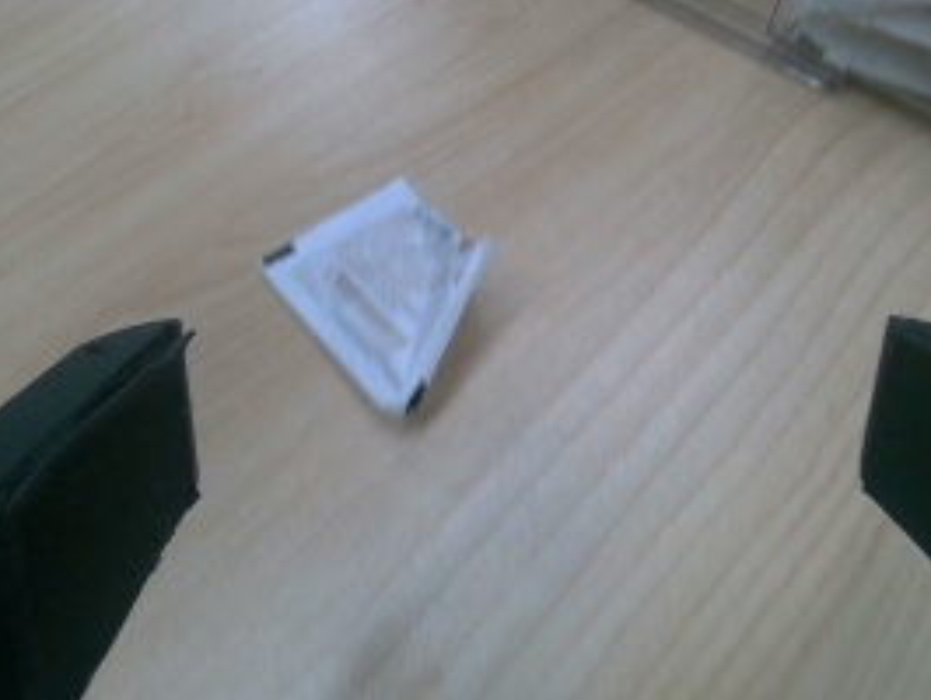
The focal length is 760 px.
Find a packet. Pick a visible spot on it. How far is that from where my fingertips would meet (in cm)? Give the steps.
Where the fingertips would meet: at (509, 358), depth: about 11.4 cm
Packet: at (379, 288), depth: about 20.9 cm
Ahead = object depth - fingertip depth = 20.9 - 11.4 = 9.5 cm
Right of the fingertips: about -2.8 cm
Down from the fingertips: about -1.3 cm
Distance = sqrt(ahead^2 + right^2 + down^2) = sqrt(9.5^2 + (-2.8)^2 + (-1.3)^2) = 10.0 cm
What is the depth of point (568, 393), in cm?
19.1
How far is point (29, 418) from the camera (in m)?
0.070
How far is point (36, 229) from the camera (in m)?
0.226
